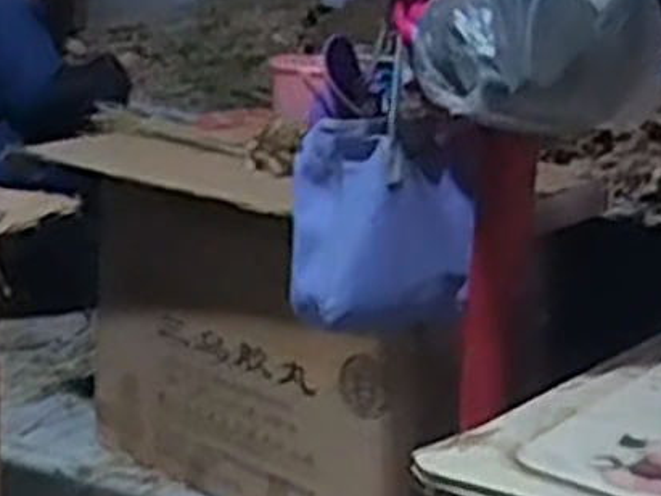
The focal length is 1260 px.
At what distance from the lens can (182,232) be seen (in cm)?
212.3

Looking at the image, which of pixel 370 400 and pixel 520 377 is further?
pixel 370 400

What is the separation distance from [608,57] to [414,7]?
296 mm

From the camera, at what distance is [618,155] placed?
2.33m

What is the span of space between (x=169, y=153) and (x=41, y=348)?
78.1 cm

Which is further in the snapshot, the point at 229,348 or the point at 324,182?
the point at 229,348

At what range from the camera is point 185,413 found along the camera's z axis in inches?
88.80

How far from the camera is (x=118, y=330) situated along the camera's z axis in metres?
2.33

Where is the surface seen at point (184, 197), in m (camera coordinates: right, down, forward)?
(-0.239, -0.084, 2.089)

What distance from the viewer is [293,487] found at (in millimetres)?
2100

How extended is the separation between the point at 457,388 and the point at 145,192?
2.328 feet

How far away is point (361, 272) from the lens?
160.8cm

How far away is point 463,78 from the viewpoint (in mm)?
1370

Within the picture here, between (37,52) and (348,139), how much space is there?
138.7 cm

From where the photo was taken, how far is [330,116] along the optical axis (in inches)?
62.63

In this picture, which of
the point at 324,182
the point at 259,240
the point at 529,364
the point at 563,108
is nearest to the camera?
the point at 563,108

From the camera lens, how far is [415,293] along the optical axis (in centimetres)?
165.2

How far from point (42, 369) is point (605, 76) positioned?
1.69 m

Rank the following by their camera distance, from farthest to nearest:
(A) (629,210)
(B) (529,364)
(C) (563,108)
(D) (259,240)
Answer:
(A) (629,210), (D) (259,240), (B) (529,364), (C) (563,108)

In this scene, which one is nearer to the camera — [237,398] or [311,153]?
[311,153]

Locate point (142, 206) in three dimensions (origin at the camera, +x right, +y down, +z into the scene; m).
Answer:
(-0.319, -0.071, 2.177)

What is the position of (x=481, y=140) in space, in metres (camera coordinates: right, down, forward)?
(0.196, -0.138, 1.616)

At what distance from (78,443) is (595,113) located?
138.6 centimetres
